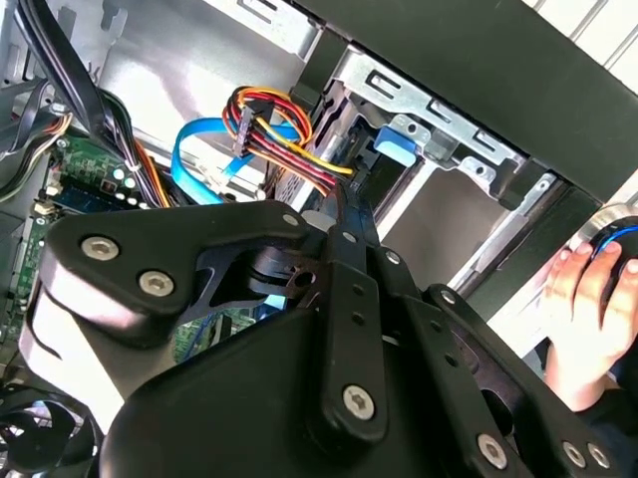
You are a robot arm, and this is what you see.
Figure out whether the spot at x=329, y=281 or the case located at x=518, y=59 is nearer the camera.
spot at x=329, y=281
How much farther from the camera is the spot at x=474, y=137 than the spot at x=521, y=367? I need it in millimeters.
42
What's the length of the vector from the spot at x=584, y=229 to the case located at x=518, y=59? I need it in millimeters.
319
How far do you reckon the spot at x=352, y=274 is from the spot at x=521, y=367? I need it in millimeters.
51
